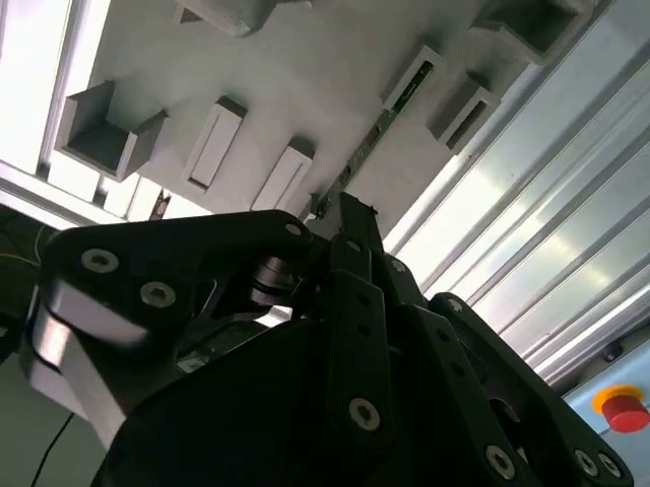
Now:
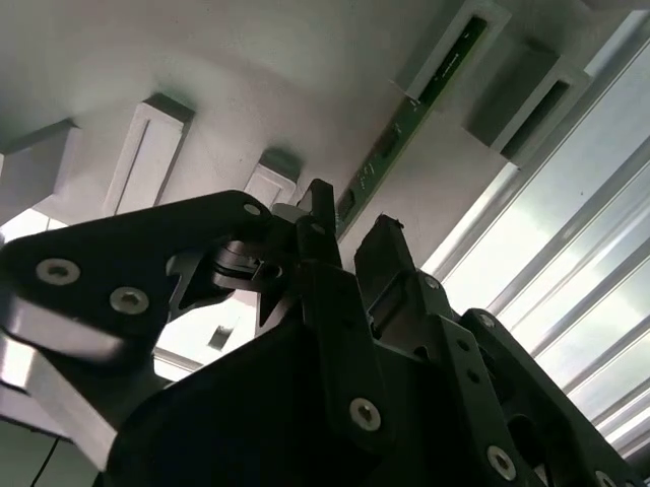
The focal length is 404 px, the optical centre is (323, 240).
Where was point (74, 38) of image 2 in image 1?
[174, 61]
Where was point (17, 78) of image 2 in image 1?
[134, 85]
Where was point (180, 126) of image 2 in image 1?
[239, 120]
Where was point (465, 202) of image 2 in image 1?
[428, 178]
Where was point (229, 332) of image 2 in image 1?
hidden
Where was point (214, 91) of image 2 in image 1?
[261, 98]
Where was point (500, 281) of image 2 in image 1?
[455, 238]
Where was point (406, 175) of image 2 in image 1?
[387, 157]
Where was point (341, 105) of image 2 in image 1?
[344, 109]
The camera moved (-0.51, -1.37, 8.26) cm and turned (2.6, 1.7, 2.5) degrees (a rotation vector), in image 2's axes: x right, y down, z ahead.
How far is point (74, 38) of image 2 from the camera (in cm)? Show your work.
Match in image 1: (174, 61)
Lens distortion: small
Without the rotation = (174, 61) rotated by (-2.6, -1.7, -2.5) degrees = (156, 87)
Parallax in x = 156 - 74 = 82 px
Pixels from centre = 156 - 323 = -167 px
Depth = (focal length · move right - pixels from centre · move ahead) / parallax = (404 · (-0.51) - (-167) · 8.26) / 82 = (-206.04 - (-1379.42)) / 82 = 1173.38 / 82 = 14.3 cm
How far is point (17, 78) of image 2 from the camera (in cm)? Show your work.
Match in image 1: (134, 85)
Lens distortion: small
Without the rotation = (134, 85) rotated by (-2.6, -1.7, -2.5) degrees = (116, 112)
Parallax in x = 116 - 17 = 99 px
Pixels from centre = 116 - 323 = -207 px
Depth = (focal length · move right - pixels from centre · move ahead) / parallax = (404 · (-0.51) - (-207) · 8.26) / 99 = (-206.04 - (-1709.82)) / 99 = 1503.78 / 99 = 15.2 cm
